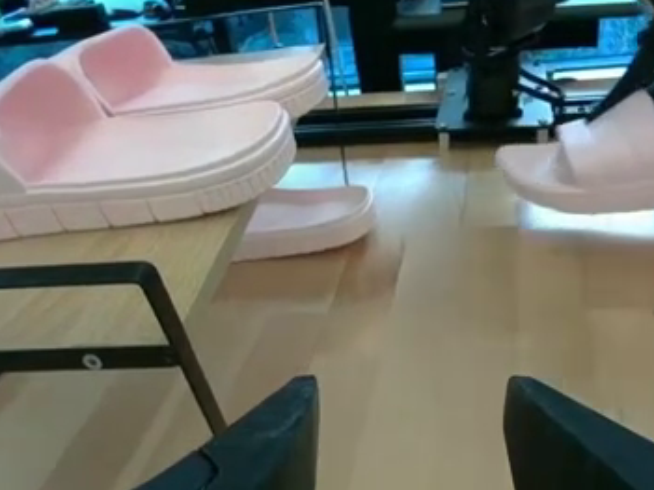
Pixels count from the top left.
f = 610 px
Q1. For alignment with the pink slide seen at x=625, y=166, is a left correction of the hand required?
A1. No.

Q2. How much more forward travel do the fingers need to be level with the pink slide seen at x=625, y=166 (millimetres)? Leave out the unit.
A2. 368

